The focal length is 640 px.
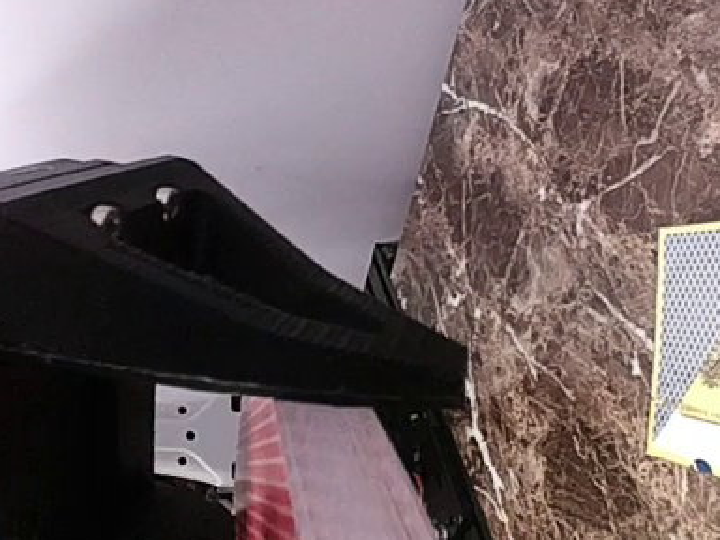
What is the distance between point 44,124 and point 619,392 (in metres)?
0.492

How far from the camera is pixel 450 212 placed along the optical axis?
477 mm

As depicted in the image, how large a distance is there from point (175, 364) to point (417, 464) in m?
0.408

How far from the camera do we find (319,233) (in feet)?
2.060

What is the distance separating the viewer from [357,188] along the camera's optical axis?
23.63 inches

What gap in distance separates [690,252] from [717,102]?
0.065 metres

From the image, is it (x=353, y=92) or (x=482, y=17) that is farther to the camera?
(x=353, y=92)

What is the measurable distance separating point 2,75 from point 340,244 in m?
0.359

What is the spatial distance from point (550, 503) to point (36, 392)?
291mm

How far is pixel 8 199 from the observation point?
83 mm

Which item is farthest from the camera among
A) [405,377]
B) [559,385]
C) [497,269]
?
[497,269]

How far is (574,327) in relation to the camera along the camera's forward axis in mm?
319

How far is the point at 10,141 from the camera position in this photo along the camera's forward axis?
1.663 ft

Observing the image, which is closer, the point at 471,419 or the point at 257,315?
the point at 257,315

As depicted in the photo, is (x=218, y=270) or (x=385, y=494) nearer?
(x=385, y=494)

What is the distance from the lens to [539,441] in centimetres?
34.2

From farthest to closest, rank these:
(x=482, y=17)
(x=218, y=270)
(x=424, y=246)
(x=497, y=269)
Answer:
(x=424, y=246) > (x=482, y=17) > (x=497, y=269) > (x=218, y=270)

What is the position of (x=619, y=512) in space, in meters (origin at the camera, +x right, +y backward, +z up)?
(0.120, -0.268, -0.113)

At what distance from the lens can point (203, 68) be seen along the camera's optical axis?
0.504m

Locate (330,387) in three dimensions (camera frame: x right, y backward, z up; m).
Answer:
(-0.004, -0.095, -0.017)

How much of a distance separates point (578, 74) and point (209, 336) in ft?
0.961

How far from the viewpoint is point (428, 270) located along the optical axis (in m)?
0.513

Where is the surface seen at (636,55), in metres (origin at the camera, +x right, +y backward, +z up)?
(0.130, -0.273, 0.102)
